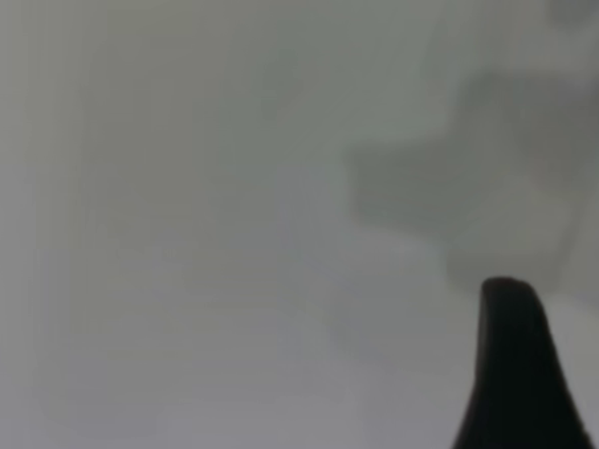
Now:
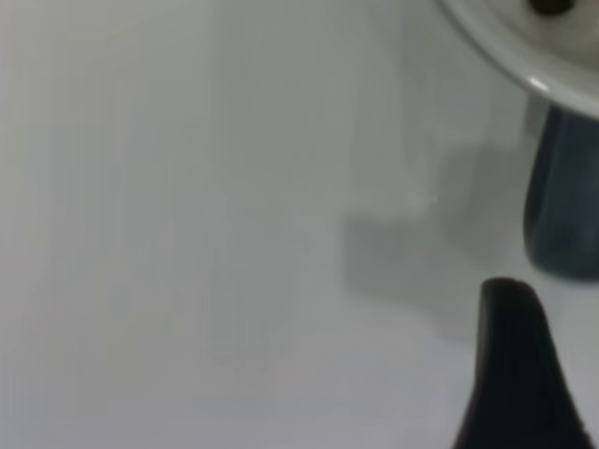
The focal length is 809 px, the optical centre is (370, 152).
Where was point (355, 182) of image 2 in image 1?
out of view
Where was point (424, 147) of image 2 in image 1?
out of view
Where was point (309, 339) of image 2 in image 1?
out of view
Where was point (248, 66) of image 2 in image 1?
out of view
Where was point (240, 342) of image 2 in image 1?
out of view
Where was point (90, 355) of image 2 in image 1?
out of view
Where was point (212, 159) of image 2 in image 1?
out of view
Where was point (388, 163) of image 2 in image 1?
out of view
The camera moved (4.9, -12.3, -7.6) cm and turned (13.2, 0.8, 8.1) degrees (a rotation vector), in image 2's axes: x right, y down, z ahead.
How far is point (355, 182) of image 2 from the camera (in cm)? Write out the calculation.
Match in image 1: out of view, so can't triangulate
Estimated depth: about 22.1 cm
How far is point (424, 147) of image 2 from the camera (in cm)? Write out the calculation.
Match in image 1: out of view, so can't triangulate
Estimated depth: about 21.5 cm
